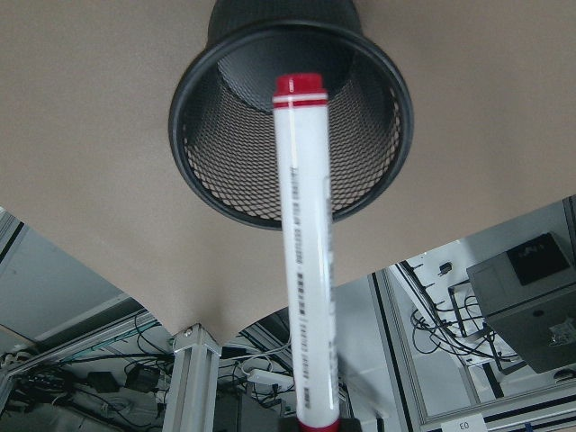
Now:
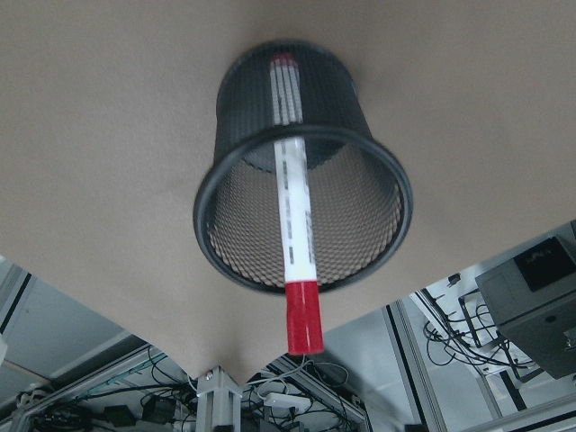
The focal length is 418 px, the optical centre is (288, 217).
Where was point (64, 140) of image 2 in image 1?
[43, 59]
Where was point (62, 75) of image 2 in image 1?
out of view
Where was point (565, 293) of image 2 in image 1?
[555, 289]
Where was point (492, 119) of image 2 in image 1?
[502, 71]
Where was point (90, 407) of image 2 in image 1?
[74, 371]
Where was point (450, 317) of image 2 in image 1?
[438, 306]
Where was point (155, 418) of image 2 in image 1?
[138, 387]
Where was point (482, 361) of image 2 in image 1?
[466, 351]
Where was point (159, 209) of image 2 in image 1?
[143, 146]
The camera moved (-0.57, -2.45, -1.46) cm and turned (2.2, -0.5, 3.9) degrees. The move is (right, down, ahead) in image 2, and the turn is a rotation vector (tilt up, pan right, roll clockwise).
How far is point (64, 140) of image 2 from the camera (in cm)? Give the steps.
Same point in image 1: (43, 59)
Lens distortion: small
Without the rotation = (43, 59) rotated by (-2.2, 0.5, -3.9) degrees = (42, 94)
Disparity in y = 94 − 140 = -46 px
Pixels from centre = 94 − 217 = -123 px
Depth = (focal length × move down − pixels from centre × move ahead) / disparity = (418 × (-2.45) − (-123) × (-1.46)) / (-46) = (-1024.1 − 179.58) / (-46) = -1203.68 / (-46) = 26.2 cm
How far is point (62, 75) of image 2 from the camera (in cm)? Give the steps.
Same point in image 1: out of view, so can't triangulate
Depth ≈ 23.0 cm
